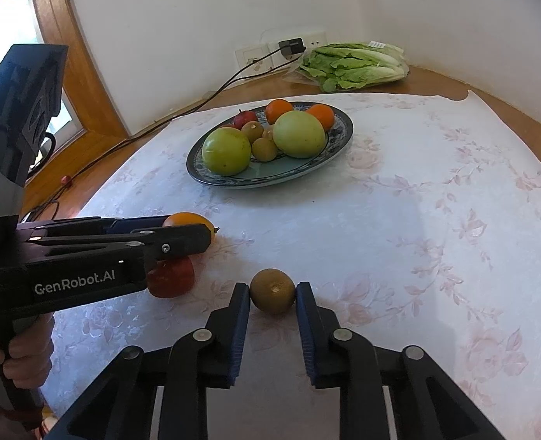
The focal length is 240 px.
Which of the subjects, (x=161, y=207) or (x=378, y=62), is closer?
(x=161, y=207)

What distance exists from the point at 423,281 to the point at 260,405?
110mm

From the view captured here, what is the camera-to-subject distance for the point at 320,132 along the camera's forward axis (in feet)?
0.622

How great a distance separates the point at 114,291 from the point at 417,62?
28.91 inches

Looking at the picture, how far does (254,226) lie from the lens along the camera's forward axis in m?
0.175

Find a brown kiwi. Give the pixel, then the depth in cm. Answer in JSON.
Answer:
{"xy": [272, 291], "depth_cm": 11.1}

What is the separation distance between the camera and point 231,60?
1.677 ft

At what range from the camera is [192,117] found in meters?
0.429

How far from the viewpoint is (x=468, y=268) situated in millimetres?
108

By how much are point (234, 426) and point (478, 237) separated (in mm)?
187

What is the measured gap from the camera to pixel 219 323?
8.7cm

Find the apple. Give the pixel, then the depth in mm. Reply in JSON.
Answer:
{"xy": [172, 278], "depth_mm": 131}

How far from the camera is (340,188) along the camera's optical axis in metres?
0.183

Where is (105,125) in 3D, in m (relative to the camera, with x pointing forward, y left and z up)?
(0.463, 0.415, 0.241)

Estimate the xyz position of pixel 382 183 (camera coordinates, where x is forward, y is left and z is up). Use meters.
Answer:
(0.175, -0.088, 0.029)

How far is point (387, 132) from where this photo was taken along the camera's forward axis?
22.6 centimetres

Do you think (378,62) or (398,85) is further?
(398,85)

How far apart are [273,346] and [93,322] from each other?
5.94 inches

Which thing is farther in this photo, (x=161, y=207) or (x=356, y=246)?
(x=161, y=207)
